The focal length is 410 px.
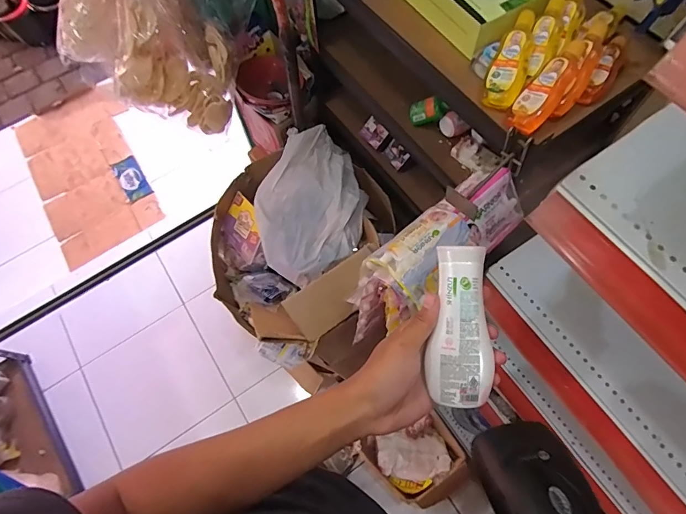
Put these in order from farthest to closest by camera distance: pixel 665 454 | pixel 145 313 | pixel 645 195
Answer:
pixel 145 313 > pixel 665 454 > pixel 645 195

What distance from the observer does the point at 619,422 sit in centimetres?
51.7

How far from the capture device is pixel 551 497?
240 millimetres

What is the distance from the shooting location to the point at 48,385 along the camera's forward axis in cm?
145.0

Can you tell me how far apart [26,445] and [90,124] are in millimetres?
1634

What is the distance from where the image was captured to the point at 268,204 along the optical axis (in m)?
0.997

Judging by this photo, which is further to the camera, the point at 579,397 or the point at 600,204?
the point at 579,397

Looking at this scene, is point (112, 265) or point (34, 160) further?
point (34, 160)

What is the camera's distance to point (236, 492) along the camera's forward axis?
338 mm

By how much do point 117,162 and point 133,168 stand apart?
0.123 m

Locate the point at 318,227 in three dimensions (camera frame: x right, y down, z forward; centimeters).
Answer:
(-5.7, -7.0, 97.2)

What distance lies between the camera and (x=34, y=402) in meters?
1.412

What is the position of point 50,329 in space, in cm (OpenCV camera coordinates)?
(-109.6, 27.4, 154.6)

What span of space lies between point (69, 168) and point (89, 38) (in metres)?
1.277

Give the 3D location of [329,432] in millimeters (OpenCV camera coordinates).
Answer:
(-11, 147, 340)

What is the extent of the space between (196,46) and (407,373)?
97.4 cm

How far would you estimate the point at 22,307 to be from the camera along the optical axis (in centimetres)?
156.0

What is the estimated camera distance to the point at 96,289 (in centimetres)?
160.3

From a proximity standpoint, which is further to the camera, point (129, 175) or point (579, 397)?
point (129, 175)

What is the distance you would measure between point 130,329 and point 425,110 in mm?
1336

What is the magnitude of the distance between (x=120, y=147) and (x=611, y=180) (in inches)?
89.32

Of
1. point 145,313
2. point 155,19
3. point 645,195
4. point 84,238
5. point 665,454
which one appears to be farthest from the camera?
point 84,238

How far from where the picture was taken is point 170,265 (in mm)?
1604
